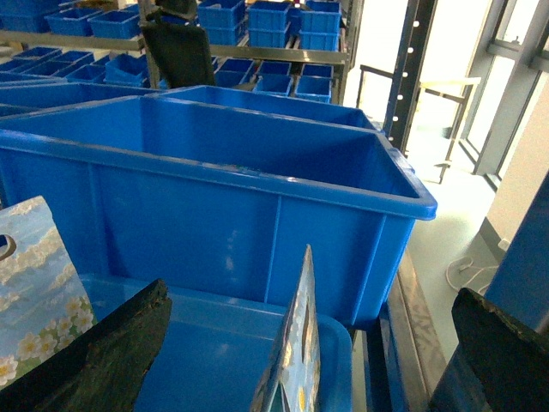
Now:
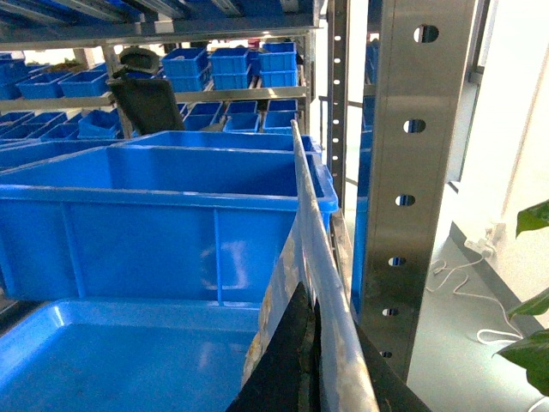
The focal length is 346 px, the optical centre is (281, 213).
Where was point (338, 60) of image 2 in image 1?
[417, 23]
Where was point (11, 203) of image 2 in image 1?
[30, 157]
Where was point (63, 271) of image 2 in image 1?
[85, 244]
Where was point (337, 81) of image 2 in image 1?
[411, 50]
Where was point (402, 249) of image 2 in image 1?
out of view
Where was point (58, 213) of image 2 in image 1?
[85, 176]
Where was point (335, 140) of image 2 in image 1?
[395, 118]
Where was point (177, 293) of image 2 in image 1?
[215, 287]
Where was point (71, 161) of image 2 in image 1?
[100, 110]
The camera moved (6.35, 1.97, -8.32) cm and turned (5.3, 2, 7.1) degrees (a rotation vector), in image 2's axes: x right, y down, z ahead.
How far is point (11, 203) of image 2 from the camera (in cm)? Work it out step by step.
Match in image 1: (30, 157)
Lens distortion: small
Corrected for the turn = (30, 157) rotated by (-5.3, -2, -7.1) degrees = (10, 221)
Disparity in y = 221 - 203 = 18 px
Pixels from centre = 221 - 213 = 8 px
Depth = (focal length · move down - pixels from centre · move ahead) / disparity = (346 · 1.97 - 8 · (-8.32)) / 18 = (681.62 - (-66.56)) / 18 = 748.18 / 18 = 41.6 cm
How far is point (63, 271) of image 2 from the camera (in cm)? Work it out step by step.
Match in image 1: (85, 244)
Lens distortion: small
Corrected for the turn = (85, 244) rotated by (-5.3, -2, -7.1) degrees = (73, 303)
Disparity in y = 303 - 271 = 32 px
Pixels from centre = 303 - 213 = 90 px
Depth = (focal length · move down - pixels from centre · move ahead) / disparity = (346 · 1.97 - 90 · (-8.32)) / 32 = (681.62 - (-748.8)) / 32 = 1430.42 / 32 = 44.7 cm
